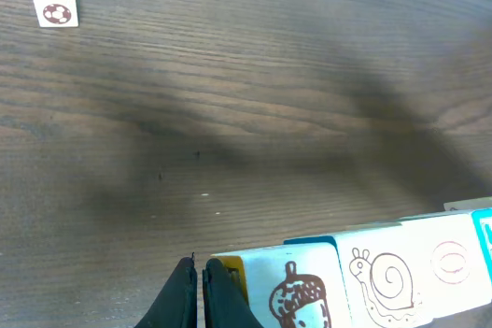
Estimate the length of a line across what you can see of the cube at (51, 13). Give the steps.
True size ≈ 3.2 cm
Edge pixels: (36, 13), (77, 13)
Apparent size = 77 - 36 = 41 px
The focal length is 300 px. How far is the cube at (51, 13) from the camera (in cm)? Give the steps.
Distance from the camera = focal length × true size / apparent size = 300 × 3.2 / 41 = 23.4 cm
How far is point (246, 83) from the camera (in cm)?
29.7
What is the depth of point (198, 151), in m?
0.257
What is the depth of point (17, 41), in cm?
24.6
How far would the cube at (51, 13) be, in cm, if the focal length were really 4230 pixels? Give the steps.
Distance from the camera = focal length × true size / apparent size = 4230 × 3.2 / 41 = 330.1 cm
